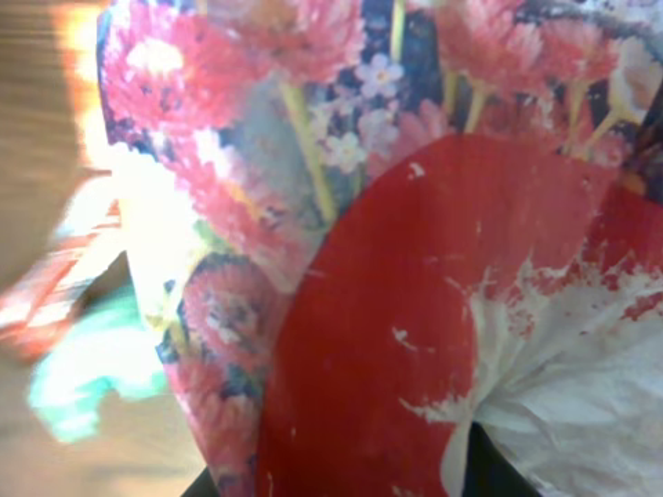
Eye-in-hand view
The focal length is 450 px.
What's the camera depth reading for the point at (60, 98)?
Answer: 0.250 metres.
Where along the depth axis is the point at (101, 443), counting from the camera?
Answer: 0.320 metres.
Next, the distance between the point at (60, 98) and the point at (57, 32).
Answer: 0.034 metres.
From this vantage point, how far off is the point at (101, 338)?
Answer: 0.247 metres.
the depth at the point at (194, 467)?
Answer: 0.297 metres.
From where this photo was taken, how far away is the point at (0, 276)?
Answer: 0.306 metres.
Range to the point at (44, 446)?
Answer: 0.343 metres.
